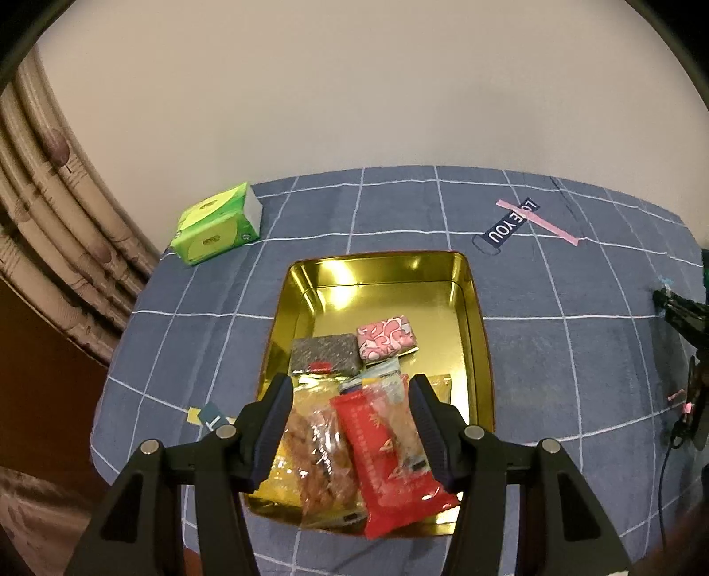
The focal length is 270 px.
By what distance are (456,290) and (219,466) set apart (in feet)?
0.88

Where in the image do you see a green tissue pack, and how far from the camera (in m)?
(217, 223), 0.343 m

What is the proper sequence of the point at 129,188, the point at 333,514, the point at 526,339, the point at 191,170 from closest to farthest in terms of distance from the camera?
the point at 333,514
the point at 526,339
the point at 191,170
the point at 129,188

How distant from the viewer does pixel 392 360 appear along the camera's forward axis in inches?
9.31

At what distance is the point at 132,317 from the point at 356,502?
0.46 meters

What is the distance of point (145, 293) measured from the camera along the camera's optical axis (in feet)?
1.28

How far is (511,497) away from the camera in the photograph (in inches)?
6.00

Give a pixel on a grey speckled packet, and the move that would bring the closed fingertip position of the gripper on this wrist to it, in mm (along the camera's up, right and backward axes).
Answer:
(323, 352), offset (-6, -22, -104)

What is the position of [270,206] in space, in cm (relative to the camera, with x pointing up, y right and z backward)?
(17.0, -13.4, -43.3)

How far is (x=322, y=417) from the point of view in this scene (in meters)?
0.18

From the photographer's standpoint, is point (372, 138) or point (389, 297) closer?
point (389, 297)

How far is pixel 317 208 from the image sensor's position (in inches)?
15.65

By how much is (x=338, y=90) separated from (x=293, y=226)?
0.780 feet

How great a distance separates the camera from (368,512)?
134 millimetres

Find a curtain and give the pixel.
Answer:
[48, 212]

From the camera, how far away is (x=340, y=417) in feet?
0.59

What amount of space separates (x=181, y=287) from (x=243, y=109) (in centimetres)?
32.9

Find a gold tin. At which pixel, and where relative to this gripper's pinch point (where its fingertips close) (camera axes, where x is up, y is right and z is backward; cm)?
(477,319), offset (2.3, 10.7, -8.0)

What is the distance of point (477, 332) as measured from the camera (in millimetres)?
211

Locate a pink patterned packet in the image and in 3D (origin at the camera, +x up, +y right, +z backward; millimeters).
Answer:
(387, 336), at (-27, 33, -233)

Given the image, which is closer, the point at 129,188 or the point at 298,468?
the point at 298,468

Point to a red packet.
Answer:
[390,461]

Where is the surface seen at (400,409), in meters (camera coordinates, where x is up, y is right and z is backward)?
(-0.066, 0.032, -0.163)
